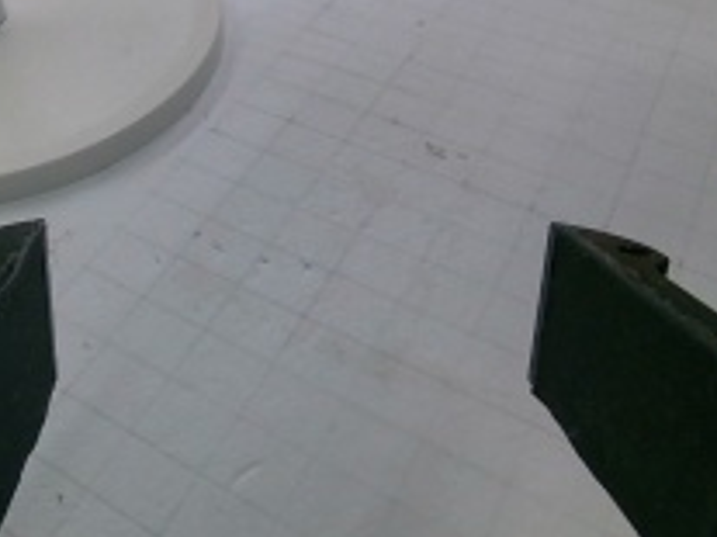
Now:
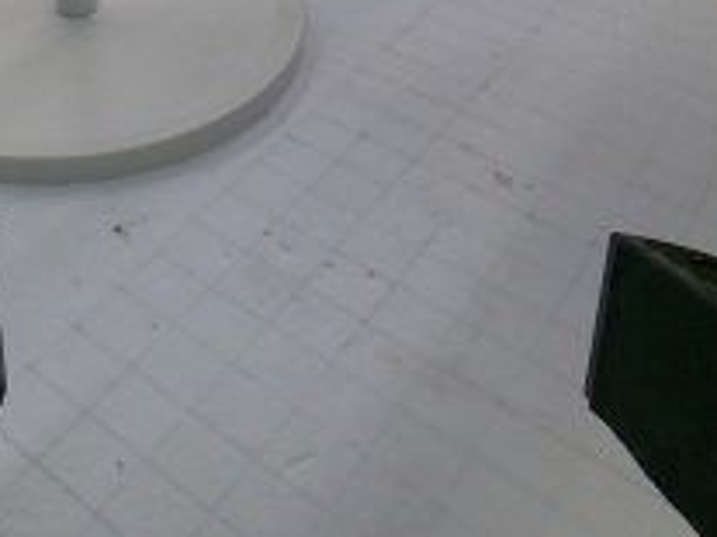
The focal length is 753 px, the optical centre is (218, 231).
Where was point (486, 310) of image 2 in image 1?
[427, 289]
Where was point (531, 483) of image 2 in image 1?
[485, 464]
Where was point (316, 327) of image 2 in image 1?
[255, 327]
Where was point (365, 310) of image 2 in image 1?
[304, 303]
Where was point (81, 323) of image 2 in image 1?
hidden
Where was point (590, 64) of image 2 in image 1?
[515, 22]
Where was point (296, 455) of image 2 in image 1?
[242, 465]
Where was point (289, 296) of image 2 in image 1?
[224, 298]
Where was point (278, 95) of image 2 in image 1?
[200, 88]
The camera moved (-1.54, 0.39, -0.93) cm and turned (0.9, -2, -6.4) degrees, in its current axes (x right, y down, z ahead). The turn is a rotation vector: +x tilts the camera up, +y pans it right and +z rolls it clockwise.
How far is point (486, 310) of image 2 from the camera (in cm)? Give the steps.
Same point in image 1: (427, 289)
Lens distortion: small
With the camera's turn undone = (427, 289) rotated by (-0.9, 2, 6.4) degrees = (447, 326)
Parallax in x = 447 - 486 = -39 px
Pixels from centre = 447 - 218 = 229 px
Depth = (focal length * move right - pixels from centre * move ahead) / parallax = (753 * (-1.54) - 229 * (-0.93)) / (-39) = (-1159.62 - (-212.97)) / (-39) = -946.65 / (-39) = 24.3 cm
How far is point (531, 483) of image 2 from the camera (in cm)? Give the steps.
Same point in image 1: (485, 464)
Lens distortion: small
With the camera's turn undone = (485, 464) rotated by (-0.9, 2, 6.4) degrees = (487, 510)
Parallax in x = 487 - 531 = -44 px
Pixels from centre = 487 - 218 = 269 px
Depth = (focal length * move right - pixels from centre * move ahead) / parallax = (753 * (-1.54) - 269 * (-0.93)) / (-44) = (-1159.62 - (-250.17)) / (-44) = -909.45 / (-44) = 20.7 cm
